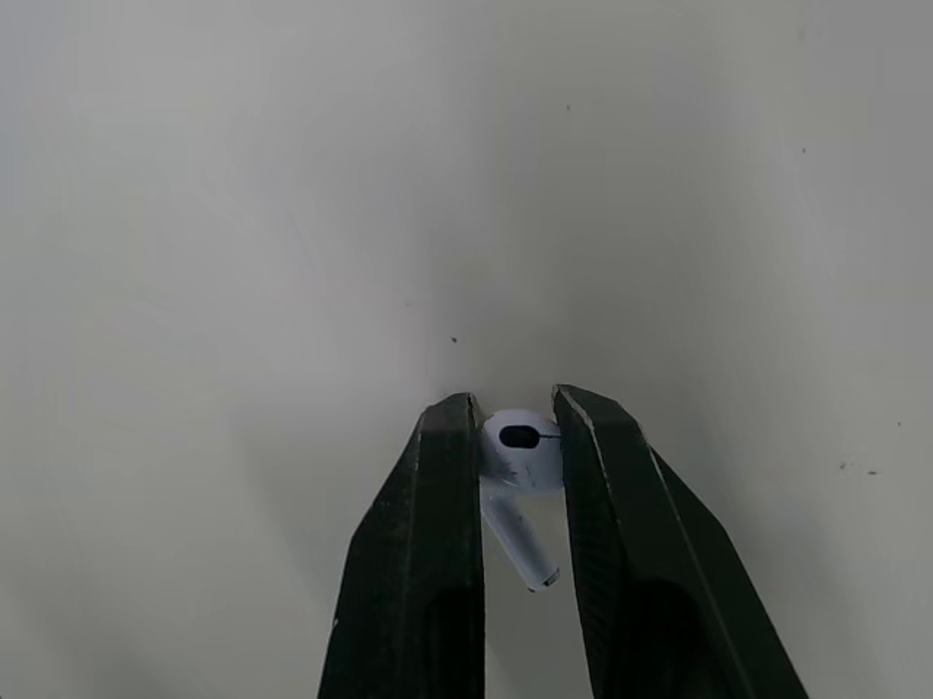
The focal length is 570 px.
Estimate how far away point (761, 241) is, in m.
0.09
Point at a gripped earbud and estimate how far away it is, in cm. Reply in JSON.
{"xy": [524, 453], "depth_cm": 9.2}
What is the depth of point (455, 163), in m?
0.09
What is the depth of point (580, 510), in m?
0.08
